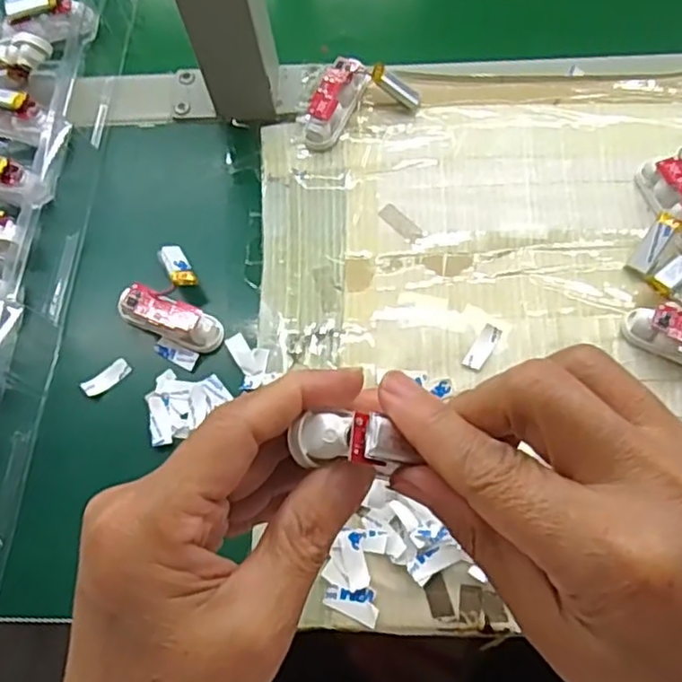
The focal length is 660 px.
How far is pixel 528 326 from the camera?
360 mm

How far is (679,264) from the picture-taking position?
36.0 centimetres

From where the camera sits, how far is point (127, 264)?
0.394 meters

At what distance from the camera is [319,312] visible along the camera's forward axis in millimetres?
373

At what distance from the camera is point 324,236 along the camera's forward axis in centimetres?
39.1

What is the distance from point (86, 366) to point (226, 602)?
221 mm

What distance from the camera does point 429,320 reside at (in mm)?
366

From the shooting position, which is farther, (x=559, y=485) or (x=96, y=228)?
(x=96, y=228)

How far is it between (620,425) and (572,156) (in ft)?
0.894

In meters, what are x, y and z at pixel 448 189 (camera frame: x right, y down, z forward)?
(0.064, -0.090, 0.396)

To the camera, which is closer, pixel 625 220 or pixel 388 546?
pixel 388 546

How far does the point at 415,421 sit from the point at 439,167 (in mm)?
244

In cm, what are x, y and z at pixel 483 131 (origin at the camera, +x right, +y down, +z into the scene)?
(8.8, -13.0, 41.1)

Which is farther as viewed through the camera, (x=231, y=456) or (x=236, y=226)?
(x=236, y=226)

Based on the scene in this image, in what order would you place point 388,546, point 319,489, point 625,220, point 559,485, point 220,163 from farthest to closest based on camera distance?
point 220,163, point 625,220, point 388,546, point 319,489, point 559,485

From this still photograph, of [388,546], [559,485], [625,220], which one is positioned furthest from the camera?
[625,220]

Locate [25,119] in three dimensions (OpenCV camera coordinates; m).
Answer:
(-0.197, -0.138, 0.414)

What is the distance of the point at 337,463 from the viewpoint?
0.684 ft

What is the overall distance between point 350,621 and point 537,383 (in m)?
0.186

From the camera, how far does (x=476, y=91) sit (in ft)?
1.384

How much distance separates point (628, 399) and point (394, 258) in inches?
8.43

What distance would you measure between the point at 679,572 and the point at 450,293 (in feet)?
0.764

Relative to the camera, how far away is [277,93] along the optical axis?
433mm
